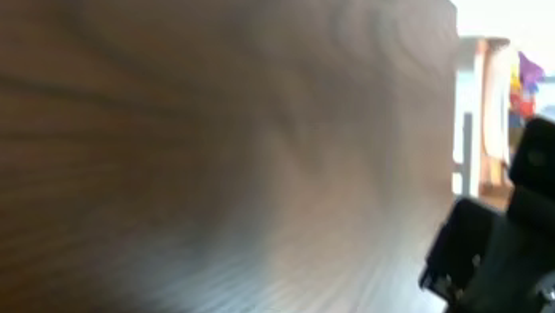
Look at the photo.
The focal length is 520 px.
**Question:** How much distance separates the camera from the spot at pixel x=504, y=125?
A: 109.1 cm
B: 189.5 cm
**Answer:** A

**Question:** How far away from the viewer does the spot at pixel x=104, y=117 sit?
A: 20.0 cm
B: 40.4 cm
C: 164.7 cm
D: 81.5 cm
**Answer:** A

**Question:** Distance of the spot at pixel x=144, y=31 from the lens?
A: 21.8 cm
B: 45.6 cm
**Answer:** A

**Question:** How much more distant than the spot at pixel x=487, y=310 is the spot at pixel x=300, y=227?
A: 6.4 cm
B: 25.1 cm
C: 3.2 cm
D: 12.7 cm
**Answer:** D

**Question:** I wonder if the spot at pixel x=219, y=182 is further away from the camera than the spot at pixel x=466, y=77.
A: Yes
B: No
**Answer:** B

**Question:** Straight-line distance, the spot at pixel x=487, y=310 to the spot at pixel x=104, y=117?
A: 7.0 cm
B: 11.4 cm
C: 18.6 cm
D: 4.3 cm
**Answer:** C

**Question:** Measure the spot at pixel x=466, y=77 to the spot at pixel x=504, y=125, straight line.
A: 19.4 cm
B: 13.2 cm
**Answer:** B

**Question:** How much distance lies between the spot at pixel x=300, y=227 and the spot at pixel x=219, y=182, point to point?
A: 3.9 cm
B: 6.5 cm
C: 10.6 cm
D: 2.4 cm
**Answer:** C

